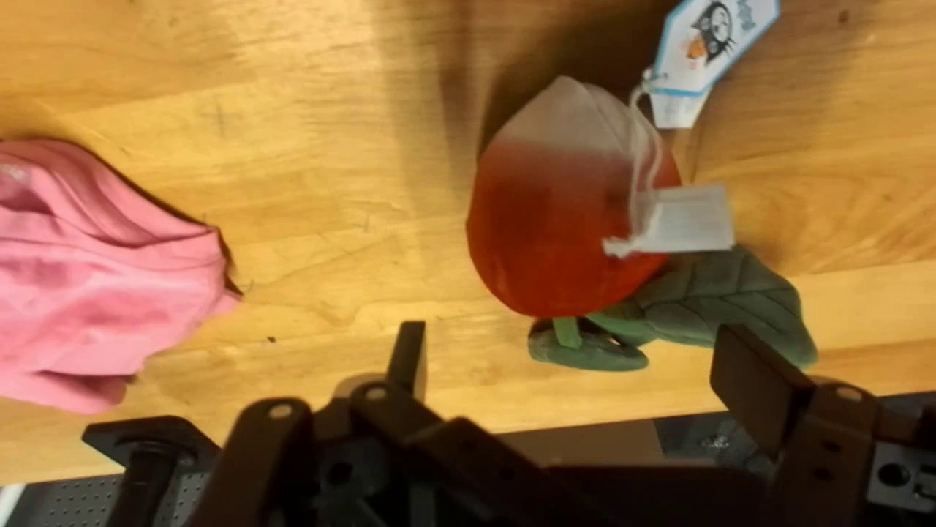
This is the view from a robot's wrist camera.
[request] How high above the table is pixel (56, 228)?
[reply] Around 2.4 cm
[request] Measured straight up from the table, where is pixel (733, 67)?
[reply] Around 0.0 cm
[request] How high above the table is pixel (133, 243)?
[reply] Around 1.7 cm
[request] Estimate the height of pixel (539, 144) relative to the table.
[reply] Around 3.5 cm
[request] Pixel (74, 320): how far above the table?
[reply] Around 3.4 cm
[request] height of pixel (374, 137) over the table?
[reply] Around 0.0 cm
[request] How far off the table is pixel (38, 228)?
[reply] Around 2.8 cm
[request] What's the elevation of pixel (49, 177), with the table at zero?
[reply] Around 2.0 cm
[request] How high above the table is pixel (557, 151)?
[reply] Around 3.9 cm
